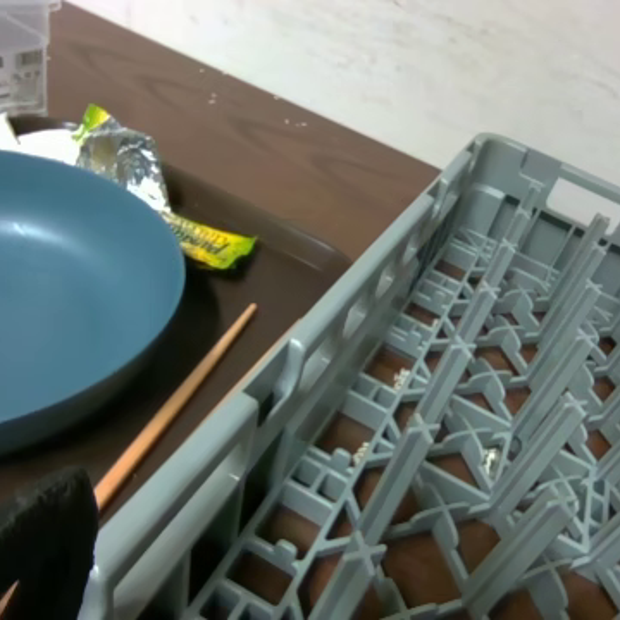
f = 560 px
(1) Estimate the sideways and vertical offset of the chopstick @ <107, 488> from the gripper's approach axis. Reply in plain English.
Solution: It's 119 mm left and 97 mm down in the gripper's frame.
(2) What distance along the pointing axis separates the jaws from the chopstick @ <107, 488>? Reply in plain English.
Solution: Roughly 110 mm ahead of the tips.
